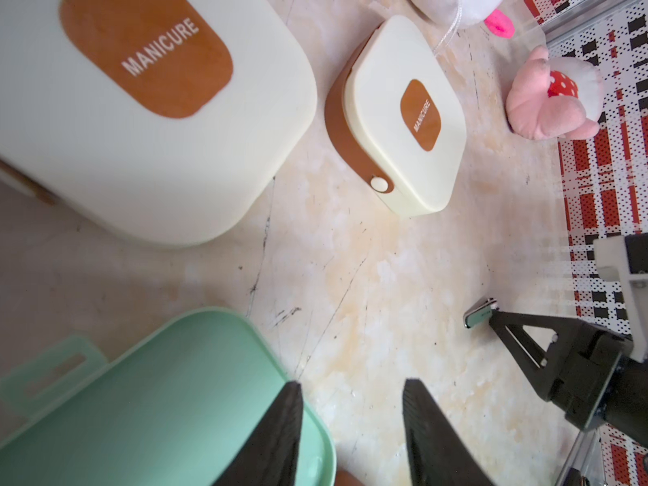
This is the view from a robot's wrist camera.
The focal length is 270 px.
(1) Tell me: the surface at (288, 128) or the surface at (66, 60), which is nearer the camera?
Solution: the surface at (66, 60)
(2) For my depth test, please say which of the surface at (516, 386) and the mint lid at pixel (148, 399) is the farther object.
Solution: the surface at (516, 386)
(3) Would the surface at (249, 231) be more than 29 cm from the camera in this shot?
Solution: no
